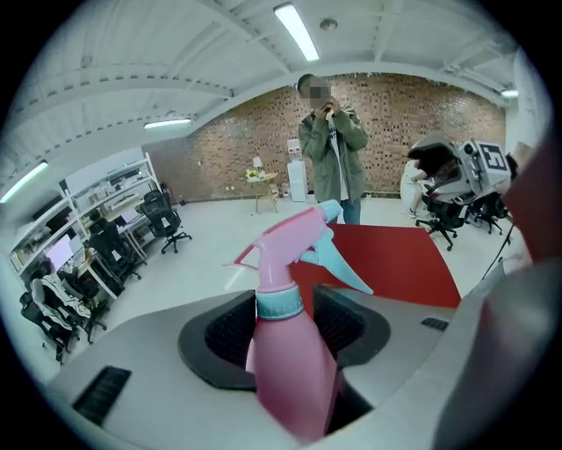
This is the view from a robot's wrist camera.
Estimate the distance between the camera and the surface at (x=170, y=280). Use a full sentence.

The estimated depth of the surface at (x=170, y=280) from the camera is 137 centimeters.

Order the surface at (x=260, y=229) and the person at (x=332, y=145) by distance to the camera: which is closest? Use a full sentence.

Comparing the surface at (x=260, y=229) with the person at (x=332, y=145), the nearer to the camera is the person at (x=332, y=145).

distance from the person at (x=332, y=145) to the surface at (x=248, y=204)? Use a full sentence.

From the person at (x=332, y=145) to the surface at (x=248, y=204) it is 272 centimeters.

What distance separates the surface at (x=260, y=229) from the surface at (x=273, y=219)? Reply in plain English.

Straight-line distance, the surface at (x=260, y=229) to the surface at (x=273, y=219): 33 centimeters.

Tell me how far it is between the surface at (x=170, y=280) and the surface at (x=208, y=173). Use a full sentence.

In the real scene, the surface at (x=170, y=280) and the surface at (x=208, y=173) are separated by 320 centimeters, point to point.

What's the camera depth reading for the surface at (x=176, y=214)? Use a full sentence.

The z-distance from the camera to the surface at (x=176, y=214) is 200 centimeters.

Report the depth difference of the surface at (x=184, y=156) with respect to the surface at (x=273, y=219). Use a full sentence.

The difference in camera distance, the surface at (x=184, y=156) minus the surface at (x=273, y=219), is 122 centimeters.

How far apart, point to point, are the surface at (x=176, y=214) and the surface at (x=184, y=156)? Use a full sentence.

The vector from the surface at (x=176, y=214) to the surface at (x=184, y=156) has a length of 287 centimeters.

